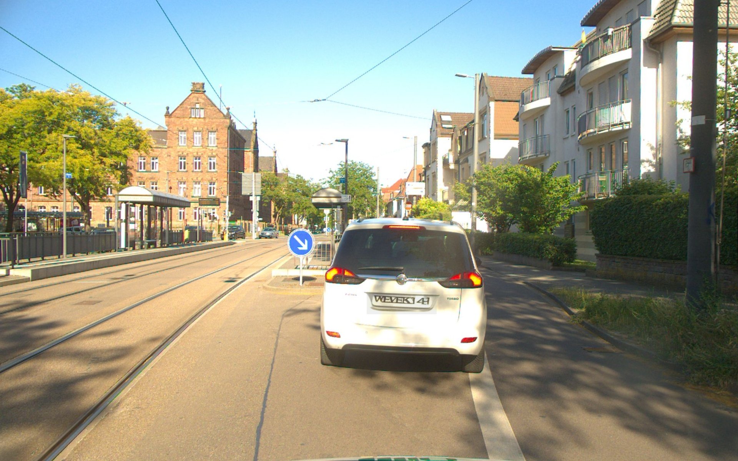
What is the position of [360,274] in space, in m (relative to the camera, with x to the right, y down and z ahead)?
(-0.14, 0.46, 6.31)

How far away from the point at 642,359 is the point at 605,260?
38.4 ft

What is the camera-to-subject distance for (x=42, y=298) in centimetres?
1338

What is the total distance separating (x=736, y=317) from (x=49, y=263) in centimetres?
1971

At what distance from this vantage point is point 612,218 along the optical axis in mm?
18019

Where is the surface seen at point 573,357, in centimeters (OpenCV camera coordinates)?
(247, 155, 773)

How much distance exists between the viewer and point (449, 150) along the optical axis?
210 feet

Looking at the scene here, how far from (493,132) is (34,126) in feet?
124

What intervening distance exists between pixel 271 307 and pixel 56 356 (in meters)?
4.95

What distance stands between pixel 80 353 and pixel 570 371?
231 inches

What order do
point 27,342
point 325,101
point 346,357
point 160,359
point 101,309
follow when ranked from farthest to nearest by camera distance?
1. point 325,101
2. point 101,309
3. point 27,342
4. point 160,359
5. point 346,357

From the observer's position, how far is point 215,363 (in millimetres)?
7031

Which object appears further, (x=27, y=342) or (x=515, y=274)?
(x=515, y=274)

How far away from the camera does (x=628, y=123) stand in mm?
25879

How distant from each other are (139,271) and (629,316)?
16.8m

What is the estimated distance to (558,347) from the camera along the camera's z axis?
851cm

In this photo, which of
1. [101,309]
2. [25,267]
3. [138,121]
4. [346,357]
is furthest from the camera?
[138,121]

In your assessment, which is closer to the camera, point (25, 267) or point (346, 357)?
point (346, 357)

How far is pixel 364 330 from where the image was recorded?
618 centimetres

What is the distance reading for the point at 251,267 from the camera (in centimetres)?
2374

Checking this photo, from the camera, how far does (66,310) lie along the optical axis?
11.2m

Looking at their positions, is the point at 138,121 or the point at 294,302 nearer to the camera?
the point at 294,302

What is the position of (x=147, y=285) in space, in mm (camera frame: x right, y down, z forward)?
(-5951, 1471, 16249)
